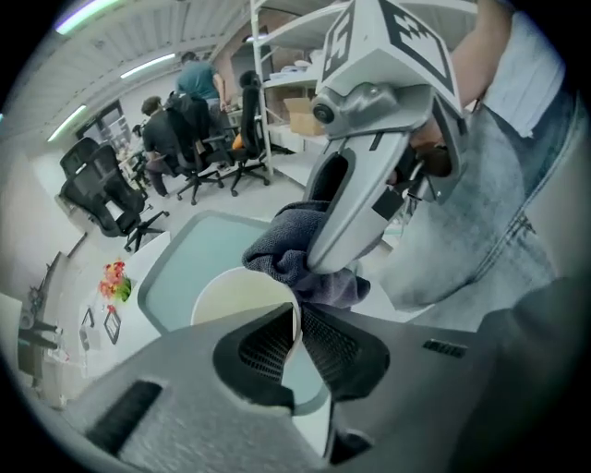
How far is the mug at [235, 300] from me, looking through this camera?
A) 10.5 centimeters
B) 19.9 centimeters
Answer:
A)
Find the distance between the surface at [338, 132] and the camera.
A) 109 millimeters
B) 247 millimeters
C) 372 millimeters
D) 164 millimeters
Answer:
A)
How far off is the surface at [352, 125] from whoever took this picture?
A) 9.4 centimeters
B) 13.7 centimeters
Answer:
A)
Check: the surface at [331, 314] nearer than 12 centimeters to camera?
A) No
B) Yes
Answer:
B)
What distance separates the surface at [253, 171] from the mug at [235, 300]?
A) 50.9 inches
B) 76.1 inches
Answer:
B)
